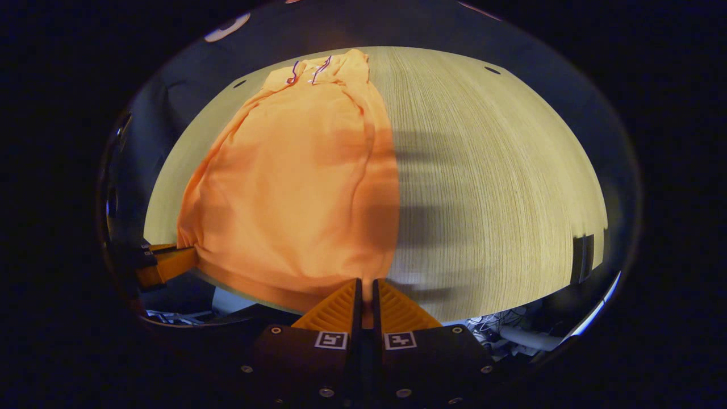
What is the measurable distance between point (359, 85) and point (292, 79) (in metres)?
0.151

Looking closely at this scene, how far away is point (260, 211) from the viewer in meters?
0.158

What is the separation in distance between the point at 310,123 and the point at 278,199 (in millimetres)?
109

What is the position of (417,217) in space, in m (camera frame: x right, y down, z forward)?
(0.043, 0.008, 0.145)

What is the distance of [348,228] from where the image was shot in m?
0.147

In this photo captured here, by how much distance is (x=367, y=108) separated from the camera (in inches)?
7.43

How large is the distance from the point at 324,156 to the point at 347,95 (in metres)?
0.123

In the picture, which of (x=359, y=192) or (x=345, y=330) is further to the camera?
(x=359, y=192)

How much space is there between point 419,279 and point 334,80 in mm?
330

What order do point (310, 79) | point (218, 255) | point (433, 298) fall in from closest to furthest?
point (433, 298)
point (218, 255)
point (310, 79)

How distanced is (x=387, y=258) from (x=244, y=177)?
17.9 cm

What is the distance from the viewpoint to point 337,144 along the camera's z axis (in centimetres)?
17.3

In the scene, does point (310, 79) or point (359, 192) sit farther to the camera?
point (310, 79)

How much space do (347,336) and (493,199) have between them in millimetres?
171

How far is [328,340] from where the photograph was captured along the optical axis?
0.198ft

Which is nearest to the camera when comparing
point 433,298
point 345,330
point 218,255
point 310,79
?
point 345,330

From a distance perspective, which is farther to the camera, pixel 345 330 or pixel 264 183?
pixel 264 183

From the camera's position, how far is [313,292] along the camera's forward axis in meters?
0.134

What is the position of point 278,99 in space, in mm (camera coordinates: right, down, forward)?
(-143, -205, 225)

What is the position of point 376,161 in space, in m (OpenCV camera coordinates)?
(0.011, -0.050, 0.163)

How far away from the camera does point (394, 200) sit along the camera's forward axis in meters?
0.152

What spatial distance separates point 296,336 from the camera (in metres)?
0.060

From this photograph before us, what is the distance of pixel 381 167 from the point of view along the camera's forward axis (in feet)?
0.530
